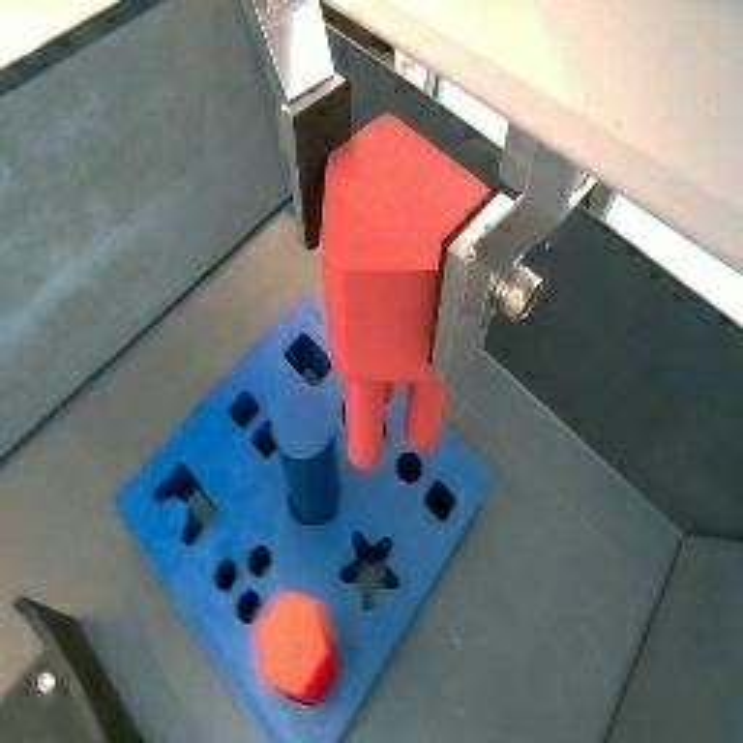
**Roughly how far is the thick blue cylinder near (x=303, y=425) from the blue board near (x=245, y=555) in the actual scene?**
Roughly 12.0 centimetres

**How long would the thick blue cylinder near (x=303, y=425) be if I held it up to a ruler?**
Roughly 9.9 centimetres

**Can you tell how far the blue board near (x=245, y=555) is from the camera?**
Roughly 35.8 centimetres

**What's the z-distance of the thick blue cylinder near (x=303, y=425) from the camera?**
Roughly 29.2 centimetres

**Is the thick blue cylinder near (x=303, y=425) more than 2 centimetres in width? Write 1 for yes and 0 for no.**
1

